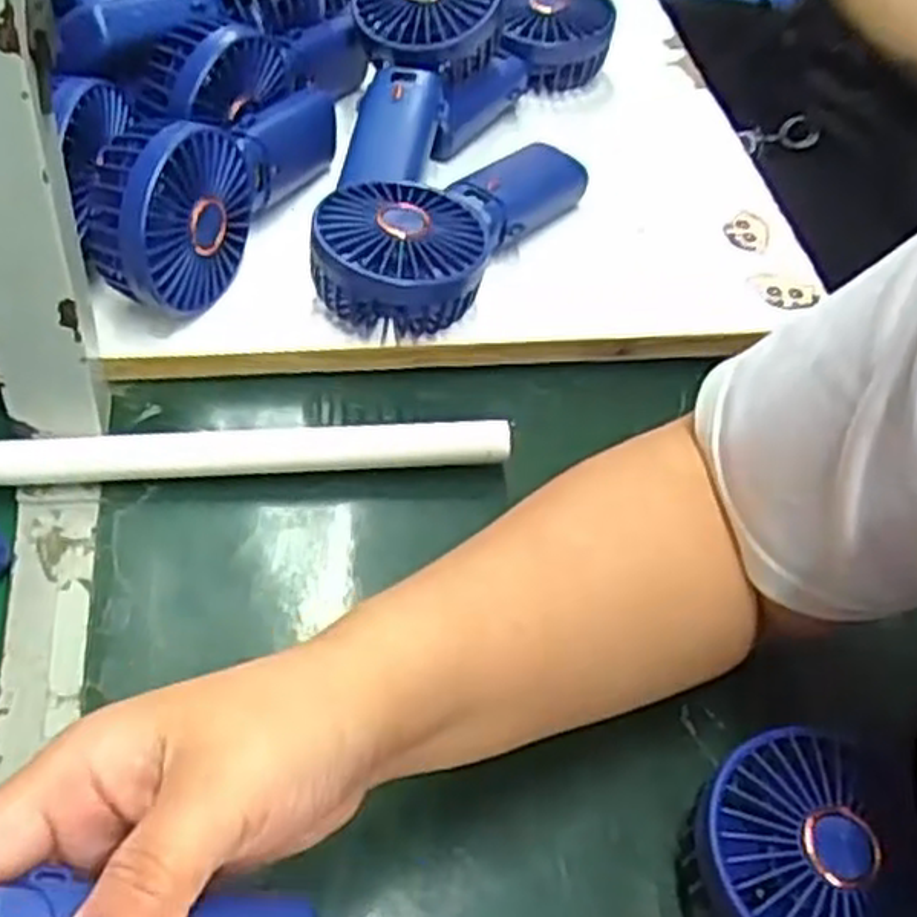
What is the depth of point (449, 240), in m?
0.522
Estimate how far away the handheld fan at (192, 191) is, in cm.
52.2
